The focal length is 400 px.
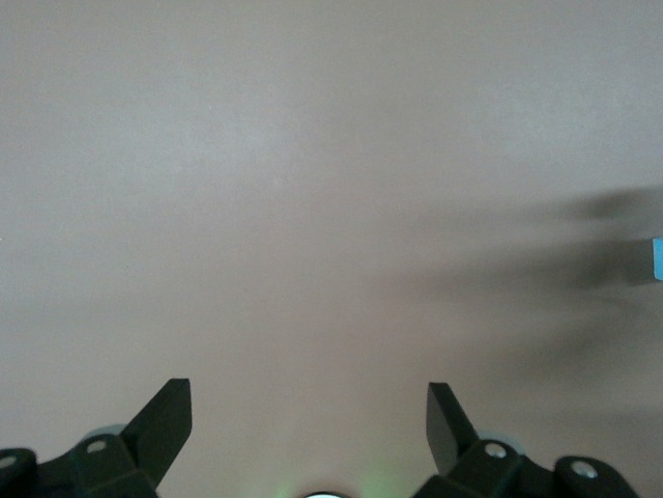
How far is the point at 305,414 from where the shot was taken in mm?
643

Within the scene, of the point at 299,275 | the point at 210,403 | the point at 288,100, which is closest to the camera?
the point at 288,100

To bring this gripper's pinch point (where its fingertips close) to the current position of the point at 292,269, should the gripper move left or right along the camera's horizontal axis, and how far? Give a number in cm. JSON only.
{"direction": "left", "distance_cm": 5.3}

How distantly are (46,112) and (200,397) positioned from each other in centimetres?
48.7

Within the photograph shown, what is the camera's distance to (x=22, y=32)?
55.9 centimetres

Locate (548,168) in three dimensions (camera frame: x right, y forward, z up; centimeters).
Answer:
(30.0, 56.1, 11.9)

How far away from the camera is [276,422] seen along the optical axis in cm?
64.9

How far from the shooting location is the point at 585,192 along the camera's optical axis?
22.17 inches

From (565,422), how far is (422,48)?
60.1 centimetres

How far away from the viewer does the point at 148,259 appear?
61.0 cm

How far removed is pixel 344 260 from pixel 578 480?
50.8cm

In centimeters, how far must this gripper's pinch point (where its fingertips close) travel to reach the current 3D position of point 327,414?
51.6

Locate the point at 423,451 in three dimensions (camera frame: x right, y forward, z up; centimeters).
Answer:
(14.3, 64.5, -32.0)

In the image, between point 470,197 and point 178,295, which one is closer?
point 470,197

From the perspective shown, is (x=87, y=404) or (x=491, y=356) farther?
(x=87, y=404)

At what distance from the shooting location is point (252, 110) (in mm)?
564

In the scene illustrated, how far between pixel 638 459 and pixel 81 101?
3.294 feet

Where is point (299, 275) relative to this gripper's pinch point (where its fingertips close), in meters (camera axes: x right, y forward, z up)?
(-0.042, 0.439, 0.029)

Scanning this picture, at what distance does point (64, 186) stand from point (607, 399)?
88.8 centimetres

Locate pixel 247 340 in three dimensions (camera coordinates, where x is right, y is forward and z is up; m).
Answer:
(-0.137, 0.626, -0.136)

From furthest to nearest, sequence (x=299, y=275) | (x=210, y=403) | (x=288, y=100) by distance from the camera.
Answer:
(x=210, y=403) → (x=299, y=275) → (x=288, y=100)

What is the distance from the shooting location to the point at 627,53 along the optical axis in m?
0.53

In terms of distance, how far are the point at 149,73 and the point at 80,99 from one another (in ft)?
0.36

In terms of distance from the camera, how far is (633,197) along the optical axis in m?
0.56

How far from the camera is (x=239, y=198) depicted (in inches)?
23.11

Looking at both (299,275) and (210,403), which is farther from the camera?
(210,403)

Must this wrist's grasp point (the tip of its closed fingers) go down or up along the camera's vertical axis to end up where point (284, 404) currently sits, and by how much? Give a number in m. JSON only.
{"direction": "down", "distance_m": 0.179}
